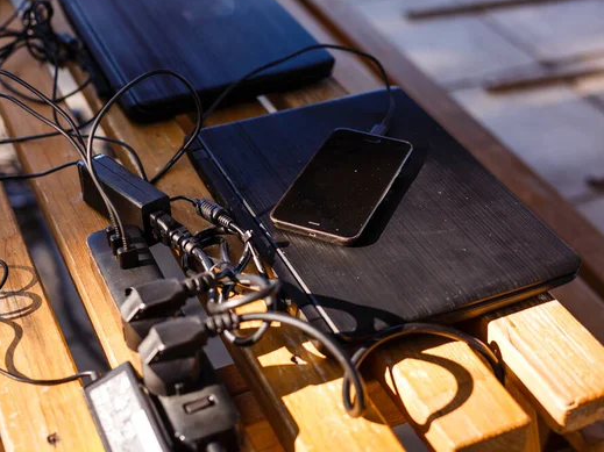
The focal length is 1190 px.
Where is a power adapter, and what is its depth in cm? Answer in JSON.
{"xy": [123, 194], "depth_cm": 104.2}
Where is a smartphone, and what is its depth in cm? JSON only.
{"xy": [341, 186], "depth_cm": 106.1}
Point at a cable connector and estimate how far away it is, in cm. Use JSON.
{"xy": [154, 300], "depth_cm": 91.5}
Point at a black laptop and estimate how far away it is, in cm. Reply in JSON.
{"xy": [406, 239], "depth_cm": 101.9}
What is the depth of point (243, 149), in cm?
112.7
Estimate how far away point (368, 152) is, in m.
1.10
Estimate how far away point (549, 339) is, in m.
0.98
